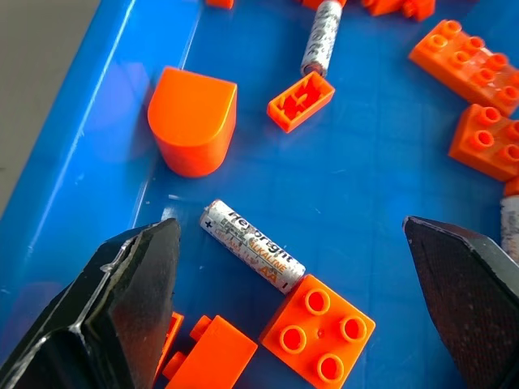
length the battery please
(Unit: cm) No need to be exact. Digits only. -> 5
How far from the camera would you say the orange brick is, in cm? No need to be exact. Digits only. -> 11
How far is the orange brick from the battery, in cm? No need to be exact. Digits only. -> 4
